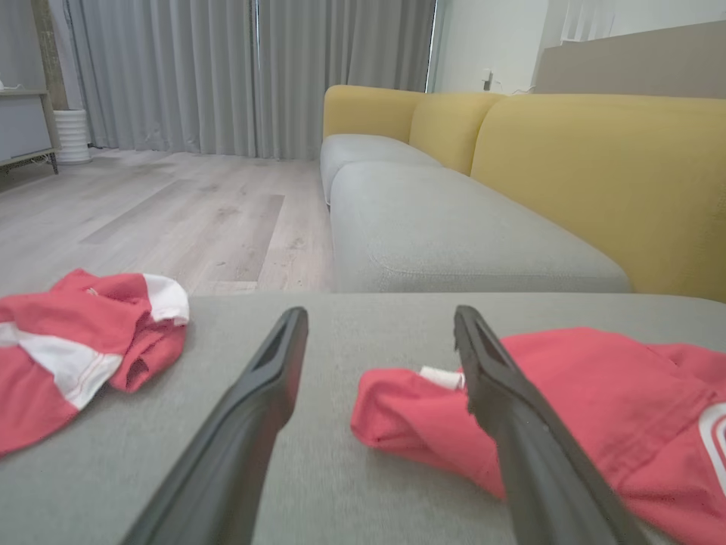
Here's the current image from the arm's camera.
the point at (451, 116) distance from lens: 189 centimetres
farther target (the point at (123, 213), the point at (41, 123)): the point at (41, 123)
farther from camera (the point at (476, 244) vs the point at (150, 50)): the point at (150, 50)
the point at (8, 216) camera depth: 168 centimetres
